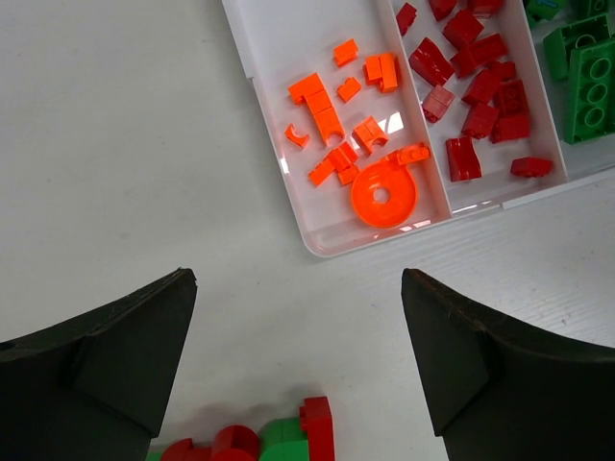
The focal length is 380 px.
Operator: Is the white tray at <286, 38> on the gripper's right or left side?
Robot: left
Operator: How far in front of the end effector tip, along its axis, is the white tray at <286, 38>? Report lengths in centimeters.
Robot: 21
